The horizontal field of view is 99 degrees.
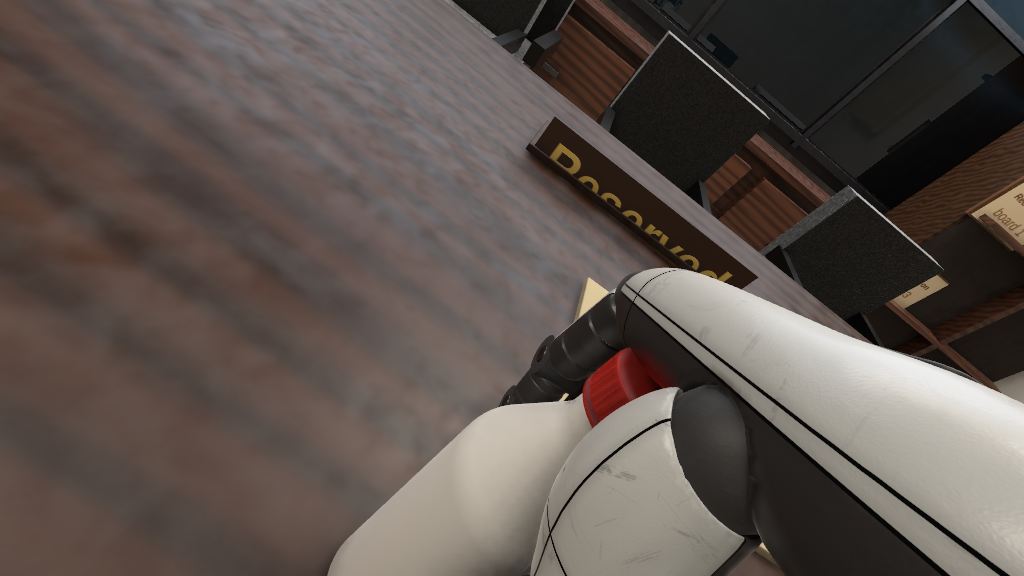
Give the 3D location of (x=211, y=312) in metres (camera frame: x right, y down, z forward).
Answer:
(-0.219, 0.018, 0.318)

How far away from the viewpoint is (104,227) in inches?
12.38

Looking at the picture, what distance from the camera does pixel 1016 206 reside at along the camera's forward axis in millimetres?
2284

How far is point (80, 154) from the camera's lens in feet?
1.109

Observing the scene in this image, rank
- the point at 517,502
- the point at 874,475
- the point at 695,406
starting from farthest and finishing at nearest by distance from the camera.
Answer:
the point at 517,502
the point at 695,406
the point at 874,475

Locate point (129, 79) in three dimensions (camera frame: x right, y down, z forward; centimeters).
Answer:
(-35.7, -19.5, 40.8)

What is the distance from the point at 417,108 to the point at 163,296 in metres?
0.471

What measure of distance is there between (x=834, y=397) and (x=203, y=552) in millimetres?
304

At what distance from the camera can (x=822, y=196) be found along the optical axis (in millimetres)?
2587

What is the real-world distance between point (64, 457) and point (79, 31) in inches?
16.24

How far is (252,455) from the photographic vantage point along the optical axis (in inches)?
10.94

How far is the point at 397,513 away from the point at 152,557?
0.469 ft

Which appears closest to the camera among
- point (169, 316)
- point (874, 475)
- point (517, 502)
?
point (874, 475)

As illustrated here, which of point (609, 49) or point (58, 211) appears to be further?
point (609, 49)

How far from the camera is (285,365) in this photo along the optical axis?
32.4 centimetres

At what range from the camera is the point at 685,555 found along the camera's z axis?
3.54 inches

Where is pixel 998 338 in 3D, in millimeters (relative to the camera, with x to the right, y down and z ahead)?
(3012, 313, 2704)

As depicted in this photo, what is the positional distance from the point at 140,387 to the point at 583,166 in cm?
69.0

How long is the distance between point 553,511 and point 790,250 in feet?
7.716

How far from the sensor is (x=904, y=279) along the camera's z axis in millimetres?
1991

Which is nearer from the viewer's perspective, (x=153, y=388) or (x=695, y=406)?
(x=695, y=406)

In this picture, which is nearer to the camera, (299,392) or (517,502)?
(517,502)

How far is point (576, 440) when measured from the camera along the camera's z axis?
0.143 metres
